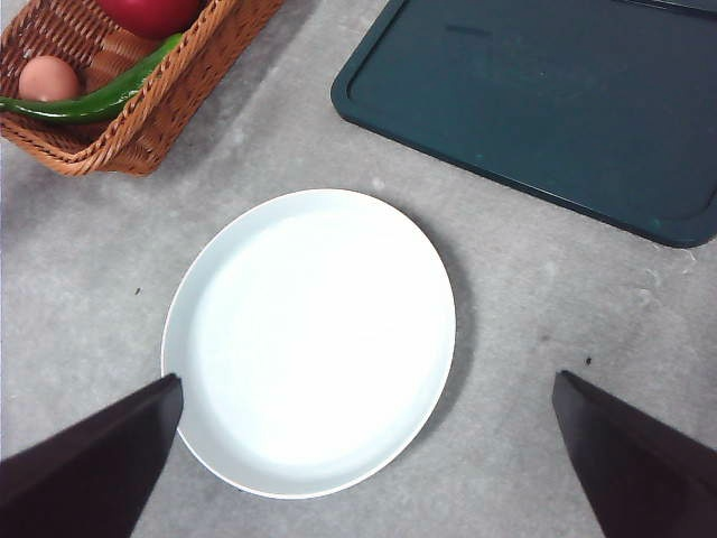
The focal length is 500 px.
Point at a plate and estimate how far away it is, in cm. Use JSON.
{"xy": [308, 342], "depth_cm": 31.2}
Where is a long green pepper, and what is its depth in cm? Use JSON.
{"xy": [95, 101], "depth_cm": 39.9}
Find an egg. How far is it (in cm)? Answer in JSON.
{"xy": [48, 79], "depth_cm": 41.6}
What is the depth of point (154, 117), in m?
0.372
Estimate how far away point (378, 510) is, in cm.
27.1
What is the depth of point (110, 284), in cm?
37.7
